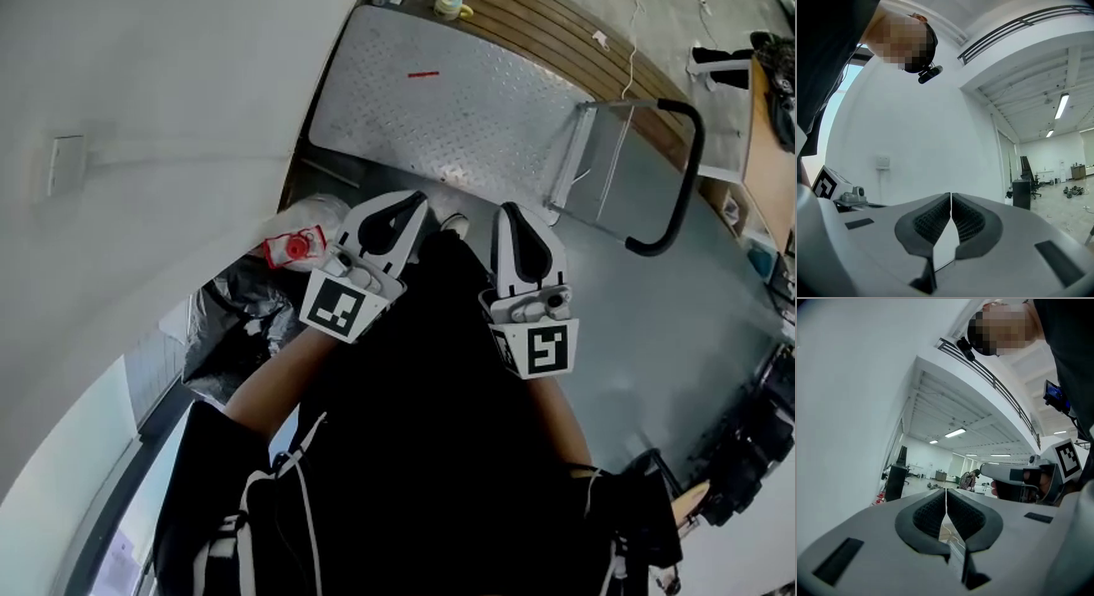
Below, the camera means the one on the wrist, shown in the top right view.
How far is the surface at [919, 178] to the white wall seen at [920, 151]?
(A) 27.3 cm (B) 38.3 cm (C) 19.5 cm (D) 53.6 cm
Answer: C
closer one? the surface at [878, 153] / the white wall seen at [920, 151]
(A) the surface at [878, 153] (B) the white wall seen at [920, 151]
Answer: A
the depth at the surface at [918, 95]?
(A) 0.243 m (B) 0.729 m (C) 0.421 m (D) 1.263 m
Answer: B
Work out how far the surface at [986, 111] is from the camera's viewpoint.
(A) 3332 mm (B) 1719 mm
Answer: B
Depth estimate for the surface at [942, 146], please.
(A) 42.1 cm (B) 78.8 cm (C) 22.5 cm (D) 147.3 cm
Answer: B
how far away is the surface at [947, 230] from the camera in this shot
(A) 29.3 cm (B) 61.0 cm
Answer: B
